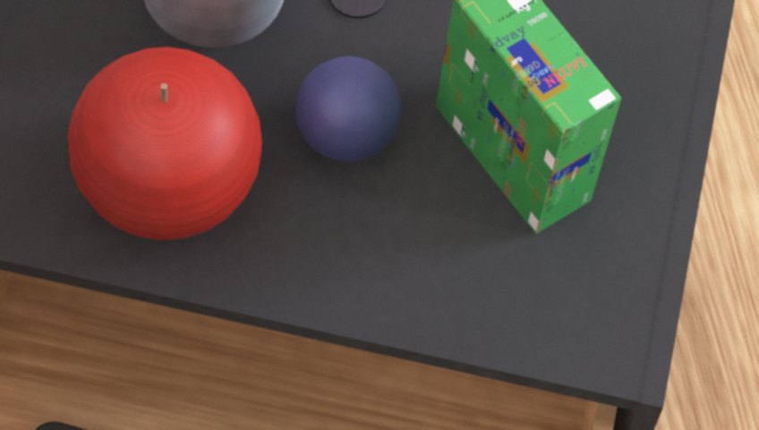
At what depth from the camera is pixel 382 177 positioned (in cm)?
105.1

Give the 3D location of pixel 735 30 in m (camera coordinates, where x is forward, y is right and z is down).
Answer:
(1.345, 0.185, -0.096)

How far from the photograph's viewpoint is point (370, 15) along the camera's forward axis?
1.08m

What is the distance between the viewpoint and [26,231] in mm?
1030

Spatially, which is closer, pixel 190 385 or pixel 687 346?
pixel 190 385

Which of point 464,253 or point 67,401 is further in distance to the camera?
point 67,401

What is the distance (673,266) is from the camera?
1.04 metres

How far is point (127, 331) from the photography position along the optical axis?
3.677ft

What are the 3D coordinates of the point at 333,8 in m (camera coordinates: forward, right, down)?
(1.086, -0.019, -0.087)

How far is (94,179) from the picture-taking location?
0.99m

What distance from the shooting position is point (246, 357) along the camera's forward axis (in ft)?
3.67

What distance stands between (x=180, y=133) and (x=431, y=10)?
158 mm

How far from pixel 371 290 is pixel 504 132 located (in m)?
0.08

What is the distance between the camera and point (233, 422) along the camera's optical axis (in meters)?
1.10

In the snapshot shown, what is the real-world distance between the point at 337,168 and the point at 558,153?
0.11 metres

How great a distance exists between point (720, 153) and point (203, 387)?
13.23 inches

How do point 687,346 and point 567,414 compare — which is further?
point 687,346
